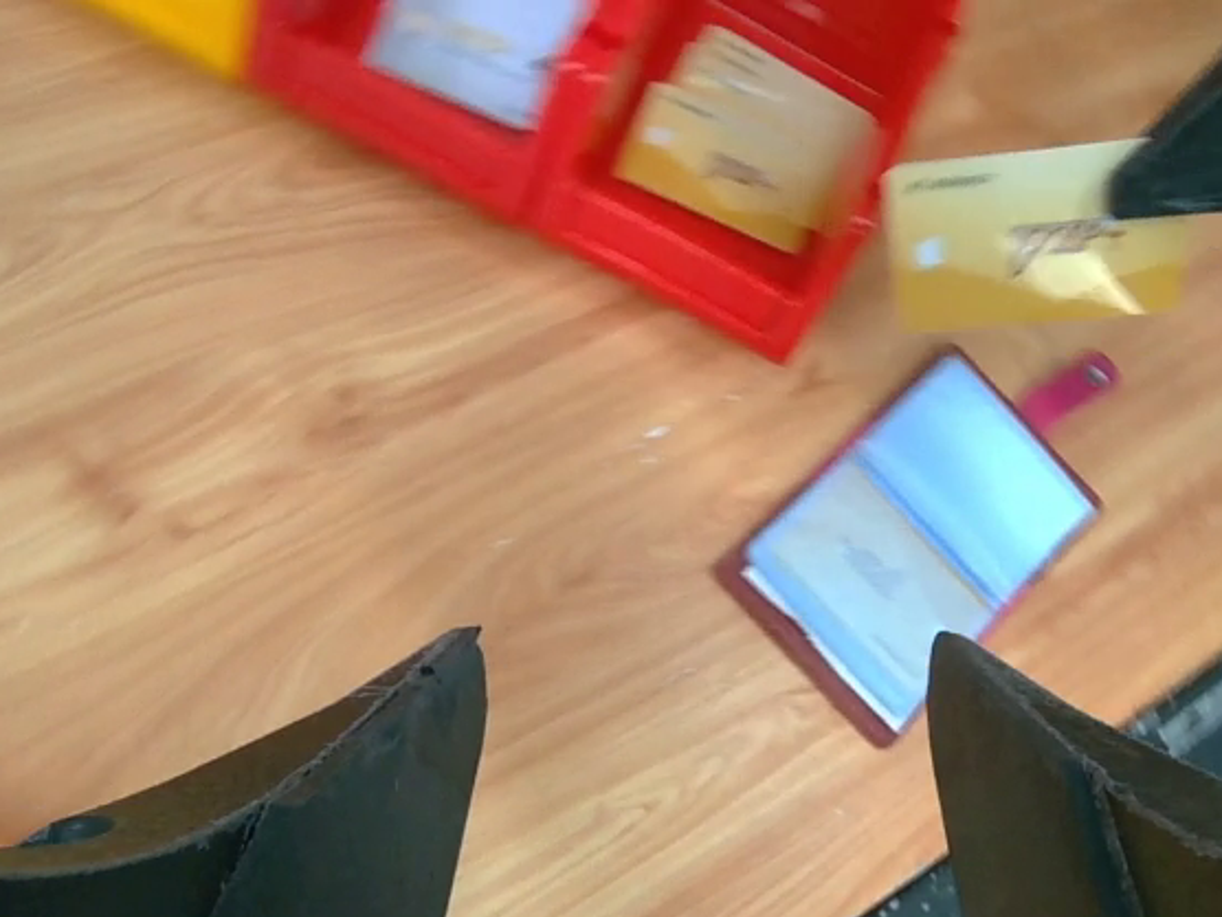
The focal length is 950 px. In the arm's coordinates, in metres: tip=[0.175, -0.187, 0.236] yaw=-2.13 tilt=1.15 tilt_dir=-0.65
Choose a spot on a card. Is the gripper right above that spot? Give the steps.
Card: at (1009, 242)
Going straight down, the gripper lands at: (579, 727)
Offset right in the picture ≈ 0.105 m
Offset up in the picture ≈ 0.133 m
Picture right, in the arm's axes = (cos(yaw), sin(yaw)) = (cos(-2.13), sin(-2.13)) = (-0.531, -0.848)
Picture up, in the arm's axes = (-sin(yaw), cos(yaw)) = (0.848, -0.531)
Move = offset right * picture right + offset up * picture up = 0.105 * (-0.531, -0.848) + 0.133 * (0.848, -0.531) = (0.057, -0.160) m
New position = tip + move = (0.175, -0.187) + (0.057, -0.160) = (0.232, -0.347) m
Distance to move = sqrt(0.057^2 + (-0.160)^2) = 0.170 m
Lined up (within 0.02 m)? 0.170 >= 0.02, so no
